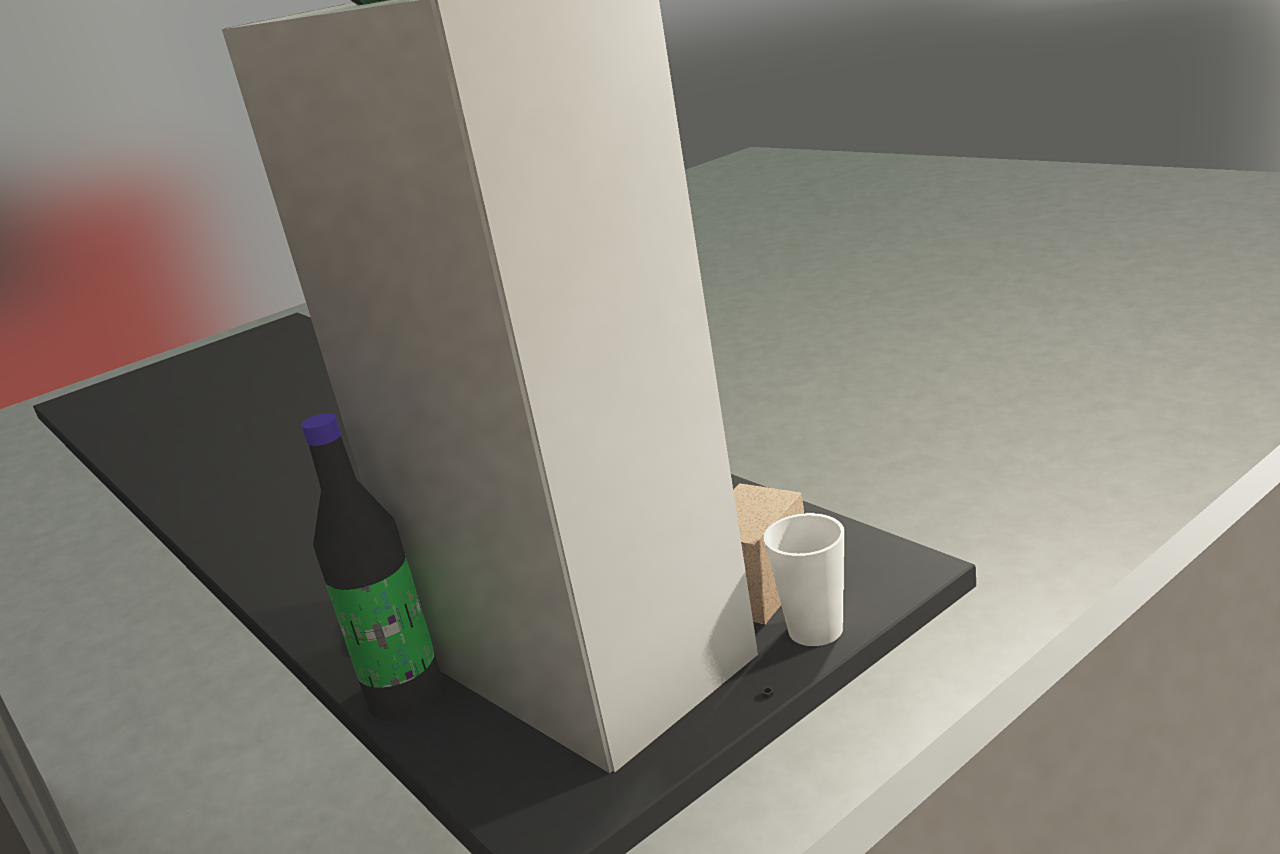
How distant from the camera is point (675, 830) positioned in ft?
6.220

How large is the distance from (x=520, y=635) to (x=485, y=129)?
17.26 inches

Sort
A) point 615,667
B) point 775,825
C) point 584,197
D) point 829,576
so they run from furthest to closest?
point 775,825
point 829,576
point 615,667
point 584,197

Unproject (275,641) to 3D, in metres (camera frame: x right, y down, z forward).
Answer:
(-0.403, 0.237, 1.213)

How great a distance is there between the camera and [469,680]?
1067 millimetres

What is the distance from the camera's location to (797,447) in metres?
3.134

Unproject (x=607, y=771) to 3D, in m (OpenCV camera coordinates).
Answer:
(-0.028, 0.293, 0.936)

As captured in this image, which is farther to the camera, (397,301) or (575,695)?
(575,695)

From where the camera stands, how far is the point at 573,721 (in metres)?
0.943

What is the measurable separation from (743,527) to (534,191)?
45.1 cm

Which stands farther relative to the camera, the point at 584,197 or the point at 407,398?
the point at 407,398

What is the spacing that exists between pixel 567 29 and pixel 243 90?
314 mm

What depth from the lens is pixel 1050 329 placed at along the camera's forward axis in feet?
11.797

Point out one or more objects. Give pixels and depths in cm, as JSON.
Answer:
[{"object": "cup", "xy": [809, 575], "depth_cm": 100.1}]

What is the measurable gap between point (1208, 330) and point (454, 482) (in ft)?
10.277

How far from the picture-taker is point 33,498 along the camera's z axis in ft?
12.319

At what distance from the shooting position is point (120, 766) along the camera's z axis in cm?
232.2

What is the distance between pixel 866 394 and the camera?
3.380m
